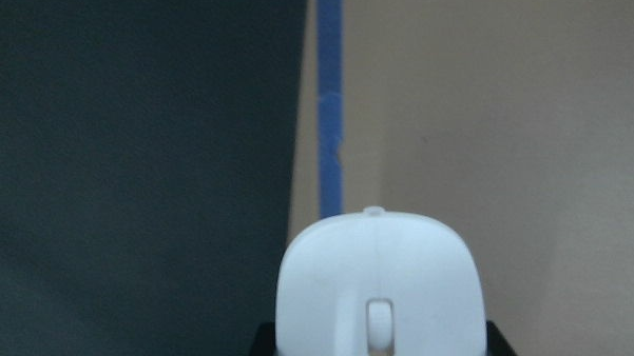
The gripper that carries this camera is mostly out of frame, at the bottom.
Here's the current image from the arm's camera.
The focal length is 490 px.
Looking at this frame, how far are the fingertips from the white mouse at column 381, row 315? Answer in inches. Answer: 1.3 inches away.
